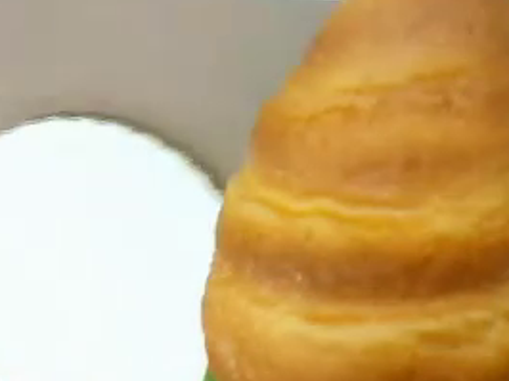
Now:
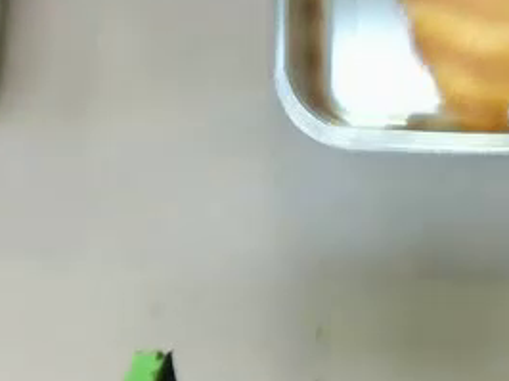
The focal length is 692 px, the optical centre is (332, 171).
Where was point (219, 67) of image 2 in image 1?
out of view
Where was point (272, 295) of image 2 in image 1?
out of view
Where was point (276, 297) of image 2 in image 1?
out of view
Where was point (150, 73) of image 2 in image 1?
out of view
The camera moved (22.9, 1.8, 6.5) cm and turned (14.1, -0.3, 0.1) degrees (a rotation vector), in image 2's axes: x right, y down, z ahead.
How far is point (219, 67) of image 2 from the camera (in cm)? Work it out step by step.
Match in image 1: out of view, so can't triangulate
Depth by eye ≈ 30.3 cm
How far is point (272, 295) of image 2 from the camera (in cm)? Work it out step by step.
Match in image 1: out of view, so can't triangulate
Depth by eye ≈ 30.4 cm
